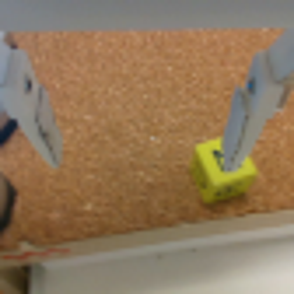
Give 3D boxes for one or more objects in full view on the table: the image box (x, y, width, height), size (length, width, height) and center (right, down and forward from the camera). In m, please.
yellow cube: [192, 140, 64, 63]; [0.036, 0.036, 0.033]; [0.055, 0.018, 0.277] m

